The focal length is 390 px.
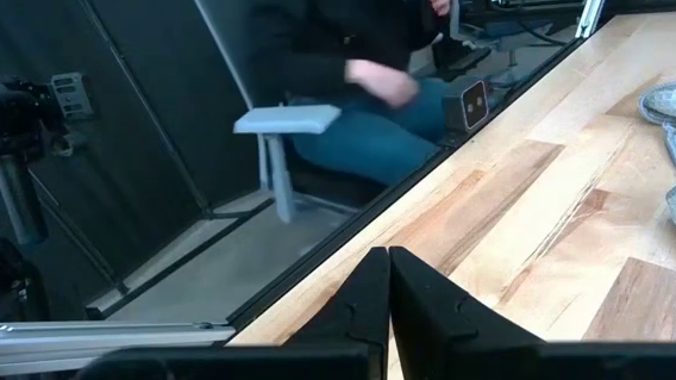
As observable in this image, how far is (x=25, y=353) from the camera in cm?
19.5

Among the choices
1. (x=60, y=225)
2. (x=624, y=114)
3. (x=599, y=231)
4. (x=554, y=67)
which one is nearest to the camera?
(x=599, y=231)

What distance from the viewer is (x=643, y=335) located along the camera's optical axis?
0.647ft

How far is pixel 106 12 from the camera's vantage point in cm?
115.3

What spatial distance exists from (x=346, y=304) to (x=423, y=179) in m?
0.32

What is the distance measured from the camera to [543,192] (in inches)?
12.35

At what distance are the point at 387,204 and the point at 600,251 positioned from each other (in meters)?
0.17

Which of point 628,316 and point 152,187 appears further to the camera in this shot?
point 152,187

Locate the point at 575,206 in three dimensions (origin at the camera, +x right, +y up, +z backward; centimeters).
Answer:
(18.4, -1.3, -29.0)

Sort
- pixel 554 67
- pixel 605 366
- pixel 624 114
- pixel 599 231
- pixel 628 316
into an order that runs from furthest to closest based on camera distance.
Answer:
1. pixel 554 67
2. pixel 624 114
3. pixel 599 231
4. pixel 628 316
5. pixel 605 366

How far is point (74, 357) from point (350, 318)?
0.22 metres

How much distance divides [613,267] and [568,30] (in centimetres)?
52.9

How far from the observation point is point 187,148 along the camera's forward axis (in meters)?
1.38

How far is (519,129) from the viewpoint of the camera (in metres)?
0.41

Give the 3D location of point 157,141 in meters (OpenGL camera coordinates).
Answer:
(-0.614, 0.166, -1.327)

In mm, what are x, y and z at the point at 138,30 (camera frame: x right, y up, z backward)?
(-617, 494, -1209)

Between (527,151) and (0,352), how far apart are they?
0.41 m

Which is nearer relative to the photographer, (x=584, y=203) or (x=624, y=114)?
(x=584, y=203)

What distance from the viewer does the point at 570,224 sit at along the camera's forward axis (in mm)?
276

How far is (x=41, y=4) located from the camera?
1.07m

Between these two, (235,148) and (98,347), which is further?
(235,148)

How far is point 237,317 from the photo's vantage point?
11.38 inches

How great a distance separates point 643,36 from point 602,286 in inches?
19.71
